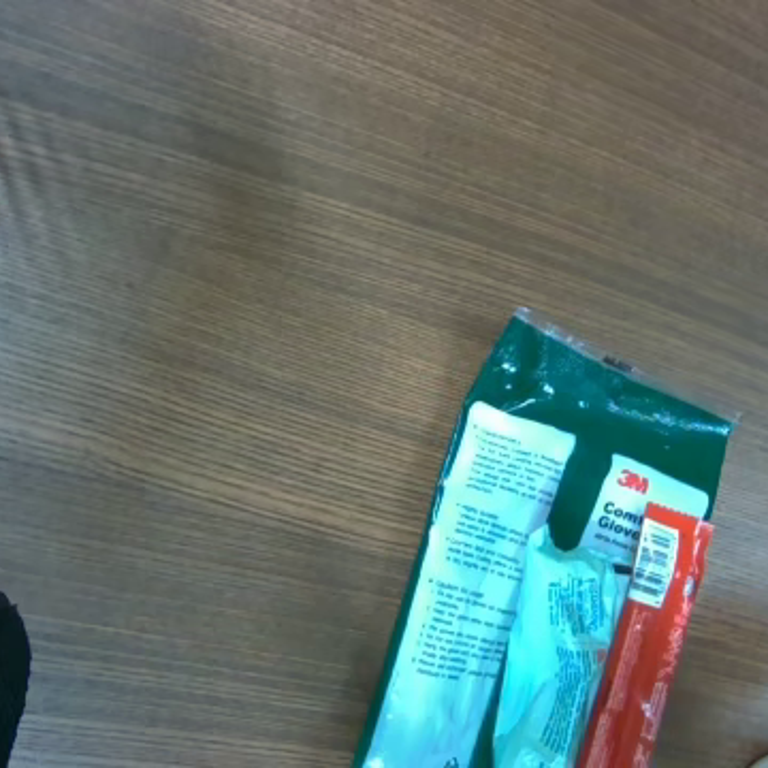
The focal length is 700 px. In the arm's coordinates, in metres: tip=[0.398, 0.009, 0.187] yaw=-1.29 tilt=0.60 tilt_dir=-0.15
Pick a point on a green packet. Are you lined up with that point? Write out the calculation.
Green packet: at (581, 446)
Where the gripper would land if it went straight down: (284, 503)
Error right in the picture ≈ 0.131 m
Error up in the picture ≈ 0.024 m
Picture right, in the arm's axes = (cos(yaw), sin(yaw)) = (cos(-1.29), sin(-1.29)) = (0.277, -0.961)
Picture up, in the arm's axes = (-sin(yaw), cos(yaw)) = (0.961, 0.277)
Move = error right × picture right + error up × picture up = 0.131 × (0.277, -0.961) + 0.024 × (0.961, 0.277) = (0.059, -0.119) m
Goal = tip + move = (0.398, 0.009) + (0.059, -0.119) = (0.457, -0.110) m
Distance to move = √(0.059² + (-0.119)²) = 0.133 m
Lined up (within 0.02 m)? 0.133 ≥ 0.02, so no
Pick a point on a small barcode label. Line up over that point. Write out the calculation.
Small barcode label: at (658, 553)
Where the gripper would land if it went straight down: (284, 503)
Error right in the picture ≈ 0.145 m
Error up in the picture ≈ -0.018 m
Picture right, in the arm's axes = (cos(yaw), sin(yaw)) = (cos(-1.29), sin(-1.29)) = (0.277, -0.961)
Picture up, in the arm's axes = (-sin(yaw), cos(yaw)) = (0.961, 0.277)
Move = error right × picture right + error up × picture up = 0.145 × (0.277, -0.961) + (-0.018) × (0.961, 0.277) = (0.023, -0.144) m
Goal = tip + move = (0.398, 0.009) + (0.023, -0.144) = (0.421, -0.135) m
Distance to move = √(0.023² + (-0.144)²) = 0.146 m
Lined up to begin with (within 0.02 m)? 0.146 ≥ 0.02, so no
